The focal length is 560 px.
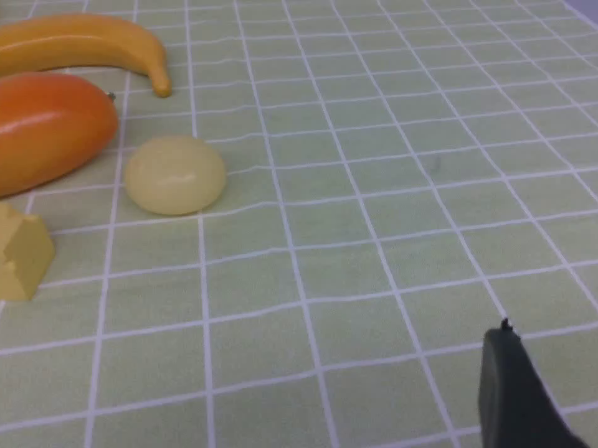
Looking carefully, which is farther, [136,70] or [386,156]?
[136,70]

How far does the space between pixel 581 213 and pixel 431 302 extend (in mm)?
115

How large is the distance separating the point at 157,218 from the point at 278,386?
13.6 cm

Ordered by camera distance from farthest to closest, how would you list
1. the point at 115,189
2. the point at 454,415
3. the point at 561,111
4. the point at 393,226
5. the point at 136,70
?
the point at 136,70 > the point at 561,111 > the point at 115,189 > the point at 393,226 > the point at 454,415

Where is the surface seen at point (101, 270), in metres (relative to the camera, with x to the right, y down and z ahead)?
(-0.103, 0.024, 0.305)

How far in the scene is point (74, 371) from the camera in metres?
0.258

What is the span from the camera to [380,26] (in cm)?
51.6

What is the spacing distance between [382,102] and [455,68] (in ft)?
0.267

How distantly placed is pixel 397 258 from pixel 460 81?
20.4 centimetres

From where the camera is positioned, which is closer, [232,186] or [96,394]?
[96,394]

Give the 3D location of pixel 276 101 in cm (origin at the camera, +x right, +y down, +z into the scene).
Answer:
(-1.7, -9.1, 42.6)

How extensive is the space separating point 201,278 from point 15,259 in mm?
85

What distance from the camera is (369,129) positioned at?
1.289ft

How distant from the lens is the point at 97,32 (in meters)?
0.461

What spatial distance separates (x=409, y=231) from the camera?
31.4cm

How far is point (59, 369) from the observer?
0.852 ft

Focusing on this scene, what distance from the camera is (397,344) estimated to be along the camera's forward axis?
0.257 metres

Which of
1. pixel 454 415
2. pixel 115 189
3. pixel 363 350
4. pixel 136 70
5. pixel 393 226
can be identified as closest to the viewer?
pixel 454 415

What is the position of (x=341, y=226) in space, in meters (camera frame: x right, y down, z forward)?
(0.024, 0.001, 0.320)

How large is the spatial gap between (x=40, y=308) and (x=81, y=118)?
0.120m

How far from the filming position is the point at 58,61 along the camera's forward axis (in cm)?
47.1

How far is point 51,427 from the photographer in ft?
0.781

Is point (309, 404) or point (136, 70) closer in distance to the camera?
point (309, 404)
